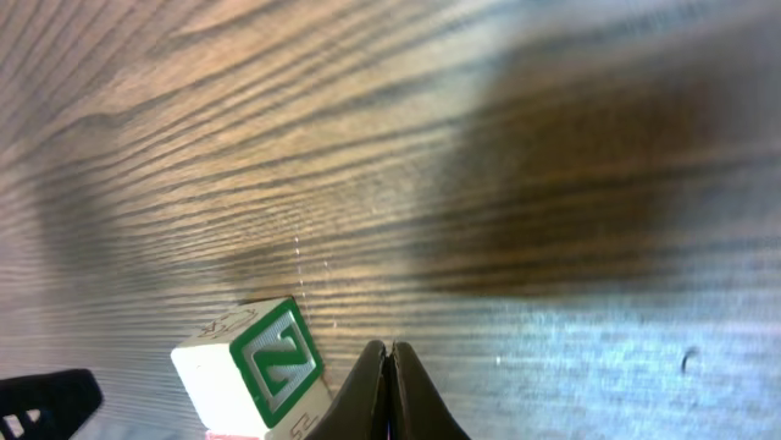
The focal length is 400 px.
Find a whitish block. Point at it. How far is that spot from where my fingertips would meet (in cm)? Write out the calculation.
Where the fingertips would meet: at (386, 363), depth ≈ 9.5 cm
Whitish block: at (248, 364), depth ≈ 11.5 cm
Ahead = object depth − fingertip depth = 11.5 − 9.5 = 2.0 cm
Right of the fingertips ≈ -4.0 cm
Down from the fingertips ≈ 0.8 cm
Total distance = √(ahead² + right² + down²) = √(2.0² + (-4.0)² + 0.8²) = 4.5 cm
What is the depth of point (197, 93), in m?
0.127
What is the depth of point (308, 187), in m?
0.120
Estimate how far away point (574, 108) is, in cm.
8.3
